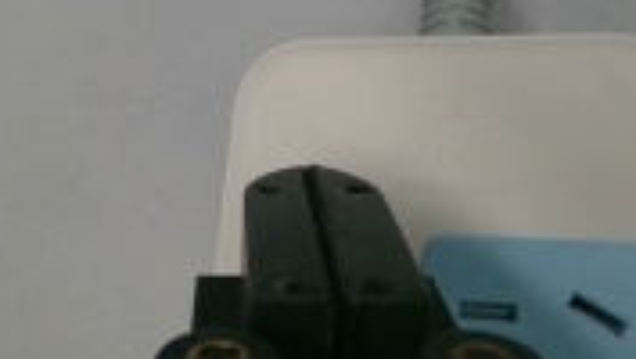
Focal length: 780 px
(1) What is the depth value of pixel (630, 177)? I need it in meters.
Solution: 0.115
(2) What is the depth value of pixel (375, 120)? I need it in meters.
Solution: 0.124
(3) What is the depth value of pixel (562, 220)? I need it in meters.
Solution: 0.115
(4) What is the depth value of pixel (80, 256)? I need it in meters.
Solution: 0.155
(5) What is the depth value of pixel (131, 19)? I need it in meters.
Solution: 0.171
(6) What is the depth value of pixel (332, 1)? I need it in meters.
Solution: 0.165
